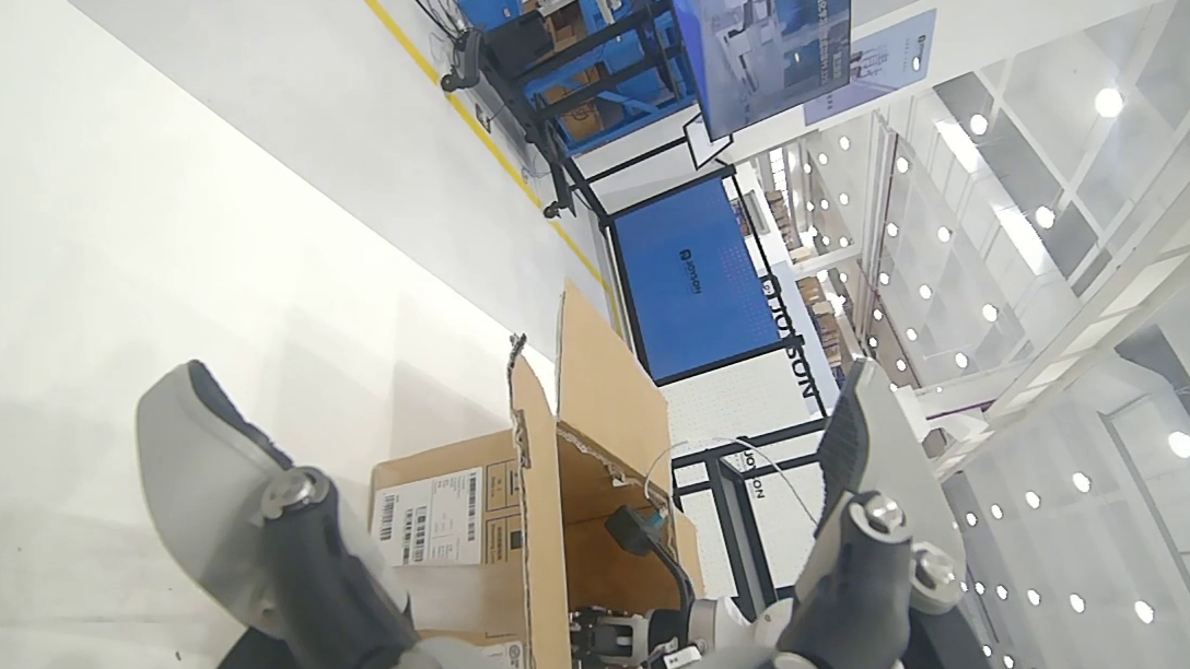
Q1. width of the white sticker at (431, 520)? Report lengths in centimetres. Leave out the unit.
A1. 5.6

Q2. How far would I have to move to get from the white sticker at (431, 520) to the box at (499, 516) in a straight line? Report lengths in centimetres. Leave out the unit.
A2. 5.8

Q3. Estimate depth: the box at (499, 516). Report lengths in centimetres. Leave out the unit.
A3. 32.5

